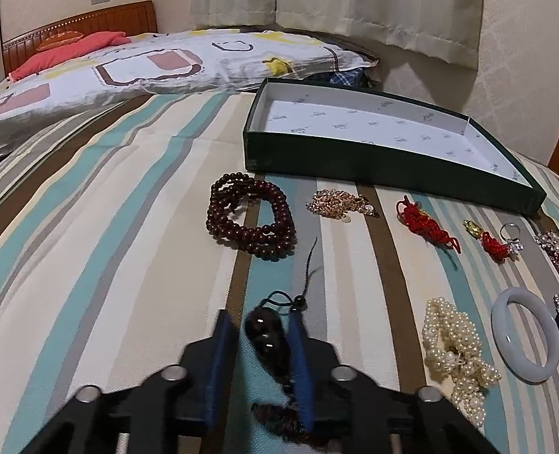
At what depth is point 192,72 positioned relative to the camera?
1.897 feet

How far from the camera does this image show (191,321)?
0.124 m

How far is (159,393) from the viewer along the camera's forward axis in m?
0.063

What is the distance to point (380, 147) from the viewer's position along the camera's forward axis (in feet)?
0.675

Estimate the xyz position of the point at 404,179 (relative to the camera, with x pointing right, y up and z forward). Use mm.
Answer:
(105, 41, 223)

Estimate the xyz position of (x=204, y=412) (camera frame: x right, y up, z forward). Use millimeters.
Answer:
(-19, -48, 61)

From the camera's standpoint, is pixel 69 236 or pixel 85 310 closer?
pixel 85 310

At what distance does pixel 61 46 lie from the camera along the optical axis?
1245 mm

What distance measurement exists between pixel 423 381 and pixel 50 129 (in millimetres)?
551

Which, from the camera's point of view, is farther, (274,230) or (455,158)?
(455,158)

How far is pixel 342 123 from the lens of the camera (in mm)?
331

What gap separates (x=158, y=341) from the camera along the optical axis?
11.4 centimetres

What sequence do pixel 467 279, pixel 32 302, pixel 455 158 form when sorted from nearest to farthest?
pixel 32 302, pixel 467 279, pixel 455 158

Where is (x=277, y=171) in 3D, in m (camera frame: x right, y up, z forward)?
(-0.001, 0.045, 0.228)

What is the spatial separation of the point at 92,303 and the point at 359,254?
0.155m

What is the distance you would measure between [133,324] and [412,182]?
229mm

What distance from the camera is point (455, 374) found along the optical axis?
10.4 cm

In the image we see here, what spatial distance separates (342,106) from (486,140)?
0.224 metres

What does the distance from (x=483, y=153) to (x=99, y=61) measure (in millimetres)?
937

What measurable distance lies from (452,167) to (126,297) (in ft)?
0.839

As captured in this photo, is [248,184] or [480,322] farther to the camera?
[248,184]

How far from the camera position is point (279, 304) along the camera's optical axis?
136 mm

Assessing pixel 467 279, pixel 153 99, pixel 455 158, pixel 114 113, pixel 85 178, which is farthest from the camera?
pixel 153 99
